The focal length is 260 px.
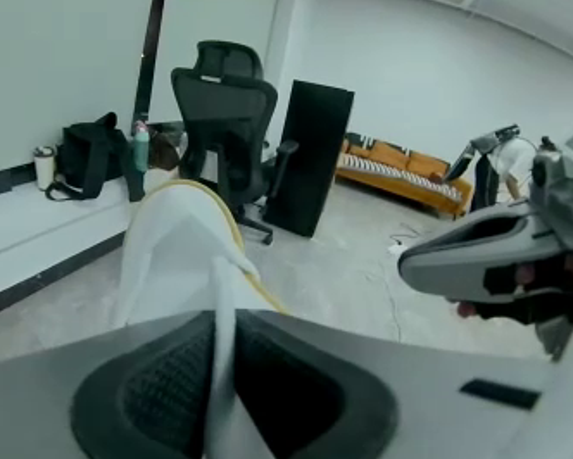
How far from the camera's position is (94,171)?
2.710 ft

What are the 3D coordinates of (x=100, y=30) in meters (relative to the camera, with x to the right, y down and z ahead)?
(-0.813, -0.898, 0.756)

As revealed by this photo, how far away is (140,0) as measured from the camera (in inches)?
33.89

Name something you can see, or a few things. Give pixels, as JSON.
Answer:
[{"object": "slipper", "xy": [178, 256]}]

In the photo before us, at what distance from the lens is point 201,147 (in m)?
1.18

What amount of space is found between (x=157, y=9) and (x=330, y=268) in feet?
6.22

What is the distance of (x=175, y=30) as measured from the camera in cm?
116.6

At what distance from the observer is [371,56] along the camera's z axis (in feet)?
10.18

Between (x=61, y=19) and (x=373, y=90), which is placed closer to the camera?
(x=61, y=19)

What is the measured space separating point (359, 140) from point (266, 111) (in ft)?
9.75

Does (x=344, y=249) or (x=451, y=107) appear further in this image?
(x=451, y=107)

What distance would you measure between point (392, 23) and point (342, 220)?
2.83m

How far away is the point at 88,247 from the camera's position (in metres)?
1.03

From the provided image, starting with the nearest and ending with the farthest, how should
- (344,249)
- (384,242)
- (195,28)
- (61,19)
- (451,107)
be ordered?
(61,19), (195,28), (344,249), (384,242), (451,107)

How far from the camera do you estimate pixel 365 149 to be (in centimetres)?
357.5

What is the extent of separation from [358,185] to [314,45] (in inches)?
81.89

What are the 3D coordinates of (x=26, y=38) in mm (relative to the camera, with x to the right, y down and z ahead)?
(-925, -674, 475)

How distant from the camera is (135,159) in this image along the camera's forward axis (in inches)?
46.42
